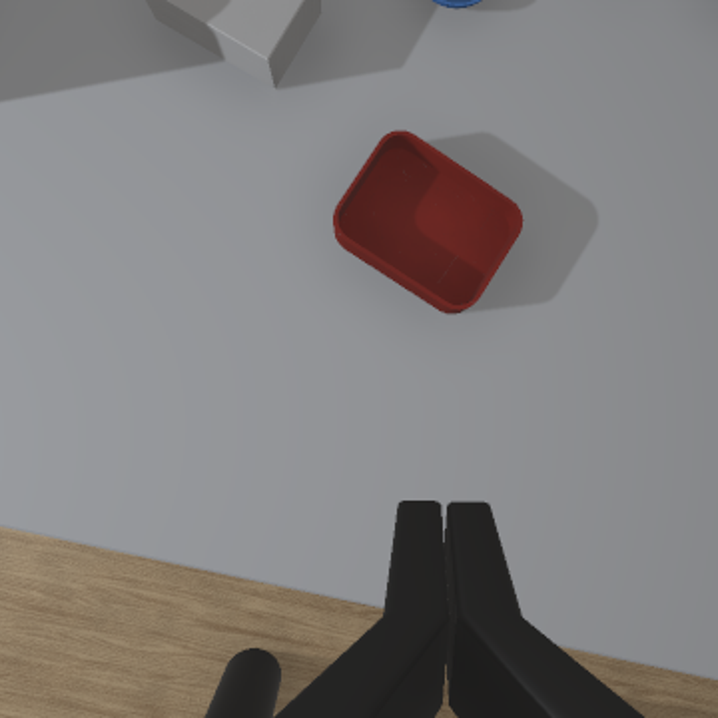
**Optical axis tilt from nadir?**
Roughly 3 degrees

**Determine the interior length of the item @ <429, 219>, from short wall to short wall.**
Roughly 9.3 centimetres

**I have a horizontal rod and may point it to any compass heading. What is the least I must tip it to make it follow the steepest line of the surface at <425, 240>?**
Roughly 0 degrees

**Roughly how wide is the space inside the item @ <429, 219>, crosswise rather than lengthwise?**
Roughly 7.0 centimetres

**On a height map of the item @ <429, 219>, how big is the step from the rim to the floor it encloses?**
Roughly 2.1 centimetres

